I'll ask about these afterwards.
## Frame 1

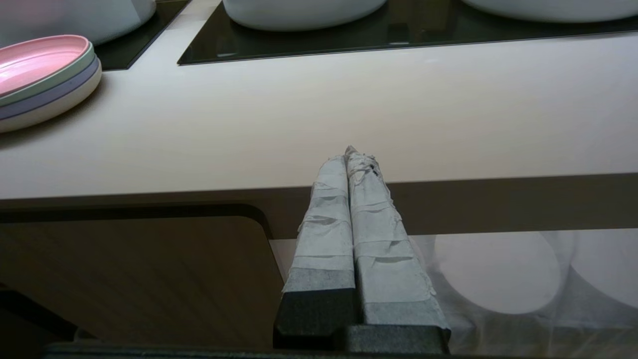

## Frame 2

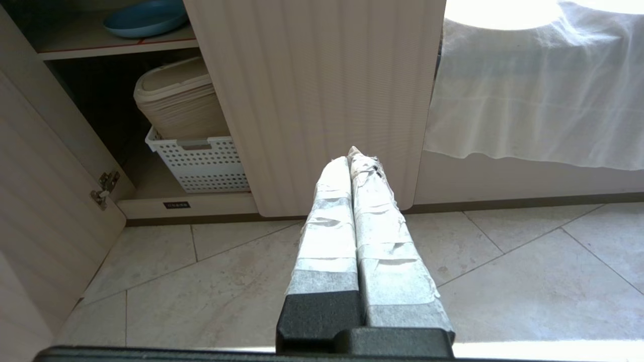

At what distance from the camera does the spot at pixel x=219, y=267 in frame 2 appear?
0.845m.
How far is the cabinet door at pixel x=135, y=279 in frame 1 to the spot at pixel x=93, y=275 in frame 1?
0.053m.
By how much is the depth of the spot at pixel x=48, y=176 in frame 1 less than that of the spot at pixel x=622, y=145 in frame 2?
0.378m.
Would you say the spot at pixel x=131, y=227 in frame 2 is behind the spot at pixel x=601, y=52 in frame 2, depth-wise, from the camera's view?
Yes.
